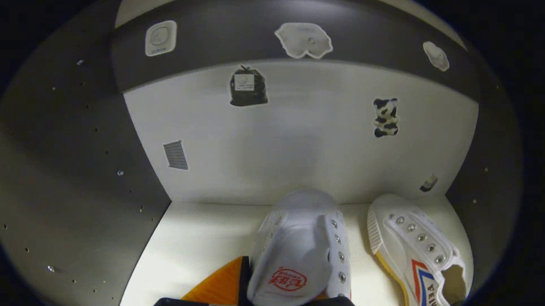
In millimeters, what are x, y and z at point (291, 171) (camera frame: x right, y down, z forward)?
(22, 23, 205)

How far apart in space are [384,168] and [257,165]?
0.523 feet

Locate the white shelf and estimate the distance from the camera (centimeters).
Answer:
(190, 239), 18.6 centimeters

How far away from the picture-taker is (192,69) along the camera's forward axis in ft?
0.455

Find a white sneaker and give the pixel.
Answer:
(301, 253)

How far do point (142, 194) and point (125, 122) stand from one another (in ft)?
0.356

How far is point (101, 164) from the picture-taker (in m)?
0.122

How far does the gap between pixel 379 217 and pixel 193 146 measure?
23.2cm

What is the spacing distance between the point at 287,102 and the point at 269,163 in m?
0.079

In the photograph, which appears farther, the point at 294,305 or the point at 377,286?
the point at 377,286

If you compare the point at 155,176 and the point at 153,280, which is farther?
the point at 155,176

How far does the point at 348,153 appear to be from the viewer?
0.616ft

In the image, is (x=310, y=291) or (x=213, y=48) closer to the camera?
(x=310, y=291)

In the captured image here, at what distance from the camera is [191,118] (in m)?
0.169

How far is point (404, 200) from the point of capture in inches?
6.74

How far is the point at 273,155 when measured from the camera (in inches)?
7.63

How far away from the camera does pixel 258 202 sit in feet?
0.781

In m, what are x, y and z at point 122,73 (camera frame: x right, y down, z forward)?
(-0.160, -0.111, 0.129)

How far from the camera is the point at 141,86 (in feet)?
0.469
